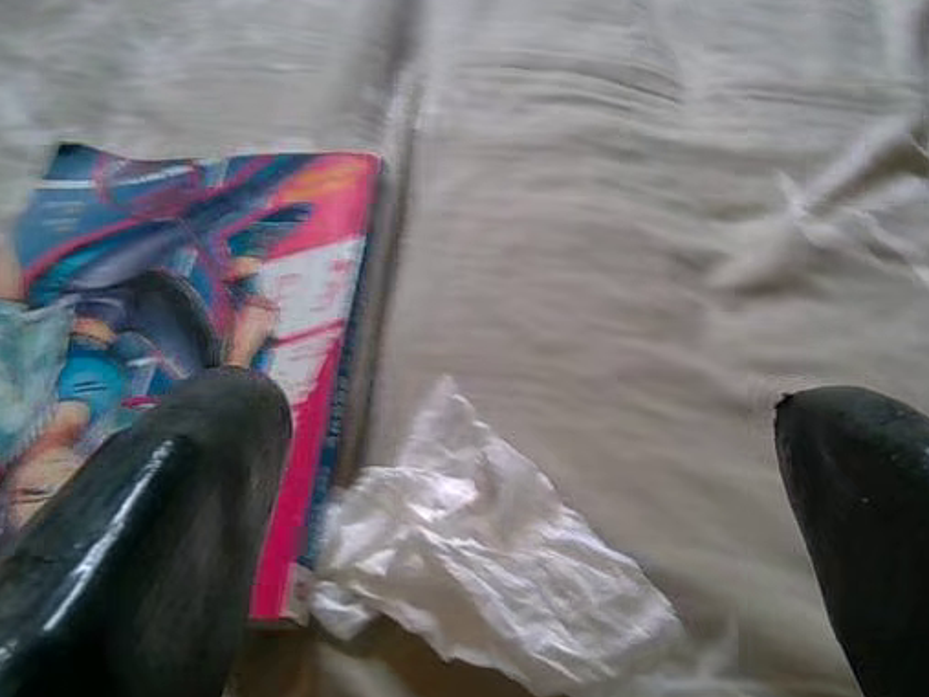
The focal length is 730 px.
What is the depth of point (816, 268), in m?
0.334
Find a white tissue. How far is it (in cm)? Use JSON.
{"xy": [459, 542], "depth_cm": 24.3}
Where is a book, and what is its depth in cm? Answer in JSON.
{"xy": [140, 276], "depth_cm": 29.5}
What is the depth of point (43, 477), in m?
0.247
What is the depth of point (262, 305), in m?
0.285
